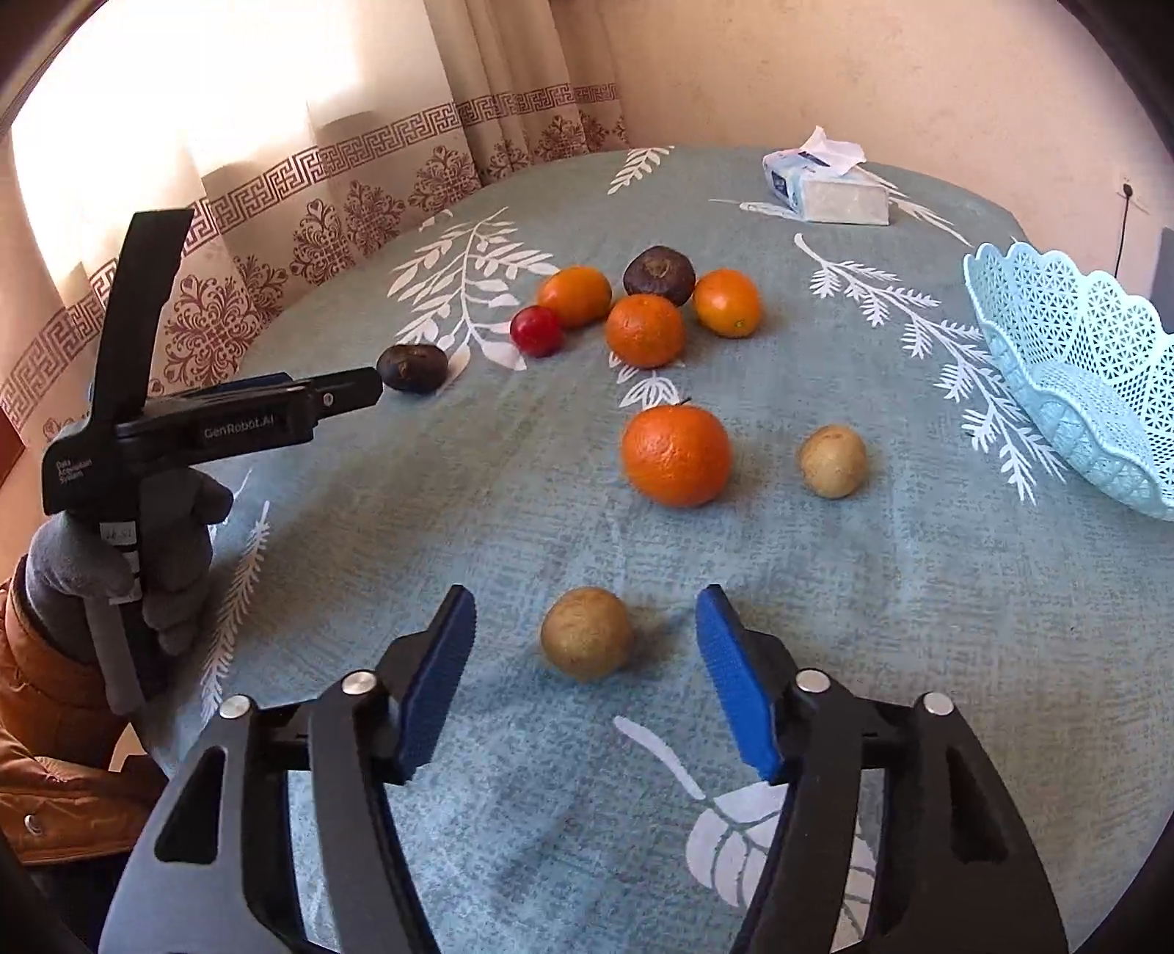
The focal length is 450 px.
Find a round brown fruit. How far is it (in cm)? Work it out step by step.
Pixel: (588, 637)
Edges: (556, 667), (621, 602)
Size in pixels = sqrt((621 - 556)^2 + (667 - 602)^2) = 92 px
Real size: about 2.5 cm
Depth = focal length * real size / size in pixels = 450 * 2.5 / 92 = 12.2 cm
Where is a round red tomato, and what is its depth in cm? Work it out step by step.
Pixel: (536, 329)
Edges: (513, 340), (559, 323)
Size in pixels = sqrt((559 - 513)^2 + (340 - 323)^2) = 49 px
Real size: about 2.7 cm
Depth = focal length * real size / size in pixels = 450 * 2.7 / 49 = 24.8 cm
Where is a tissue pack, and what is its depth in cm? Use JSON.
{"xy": [817, 194], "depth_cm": 29.5}
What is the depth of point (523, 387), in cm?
23.2
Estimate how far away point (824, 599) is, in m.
0.123
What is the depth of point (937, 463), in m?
0.145
